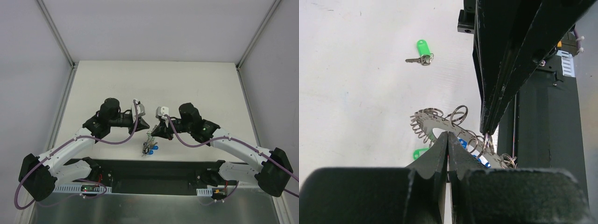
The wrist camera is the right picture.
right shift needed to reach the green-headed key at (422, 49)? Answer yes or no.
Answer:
No
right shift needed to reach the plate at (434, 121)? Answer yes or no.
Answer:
No
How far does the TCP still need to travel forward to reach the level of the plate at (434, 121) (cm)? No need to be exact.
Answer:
4 cm
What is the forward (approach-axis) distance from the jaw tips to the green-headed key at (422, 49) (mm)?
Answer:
276 mm
